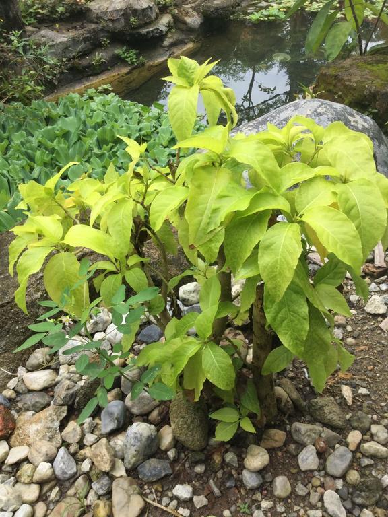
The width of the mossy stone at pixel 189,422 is 0.08 meters.
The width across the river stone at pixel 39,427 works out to 0.09 meters.
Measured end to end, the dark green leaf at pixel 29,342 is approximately 0.07 meters.
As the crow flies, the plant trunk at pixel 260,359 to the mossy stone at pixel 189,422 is 0.20 meters.
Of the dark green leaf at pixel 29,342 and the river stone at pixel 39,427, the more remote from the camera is the river stone.
